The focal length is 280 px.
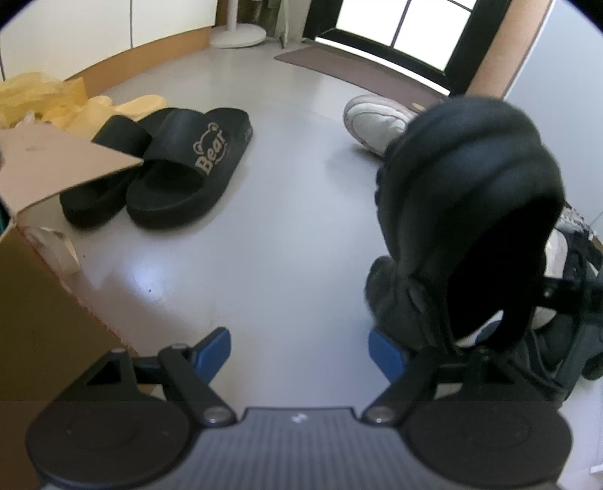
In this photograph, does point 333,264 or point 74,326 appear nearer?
point 74,326

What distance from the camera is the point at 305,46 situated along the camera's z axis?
36.36 inches

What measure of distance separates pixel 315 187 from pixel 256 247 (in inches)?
5.76

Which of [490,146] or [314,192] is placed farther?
[314,192]

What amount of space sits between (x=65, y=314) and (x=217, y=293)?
0.190m

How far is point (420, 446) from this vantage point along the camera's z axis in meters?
0.044

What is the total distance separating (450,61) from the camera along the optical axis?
798 millimetres

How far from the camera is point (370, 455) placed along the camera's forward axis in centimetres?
4.3

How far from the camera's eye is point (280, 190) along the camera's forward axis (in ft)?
1.286

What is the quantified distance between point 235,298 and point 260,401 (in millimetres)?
111

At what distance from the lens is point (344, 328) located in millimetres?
298

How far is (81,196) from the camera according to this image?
0.274 metres

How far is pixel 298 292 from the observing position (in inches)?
12.21

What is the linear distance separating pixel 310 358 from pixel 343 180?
0.289m

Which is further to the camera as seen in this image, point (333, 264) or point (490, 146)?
point (333, 264)

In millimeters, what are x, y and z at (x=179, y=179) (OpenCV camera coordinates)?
(-154, -109, 316)

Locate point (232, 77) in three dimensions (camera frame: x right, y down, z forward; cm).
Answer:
(-18.2, -50.2, 60.4)
